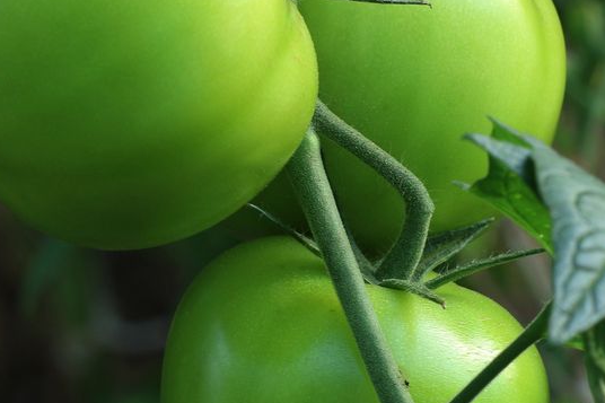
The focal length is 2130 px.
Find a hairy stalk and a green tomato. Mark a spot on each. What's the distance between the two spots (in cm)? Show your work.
Hairy stalk: at (399, 181), depth: about 38.2 cm
Green tomato: at (105, 29), depth: about 34.0 cm
Gap in the image plane: about 5.4 cm
Depth gap = 38.2 - 34.0 = 4.2 cm
Total distance = sqrt(gap in the image plane^2 + depth gap^2) = sqrt(5.4^2 + 4.2^2) = 6.8 cm
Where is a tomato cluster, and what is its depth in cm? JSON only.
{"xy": [207, 112], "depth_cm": 34.5}
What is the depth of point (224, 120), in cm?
34.7
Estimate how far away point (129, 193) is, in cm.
35.1
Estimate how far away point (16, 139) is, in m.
0.347
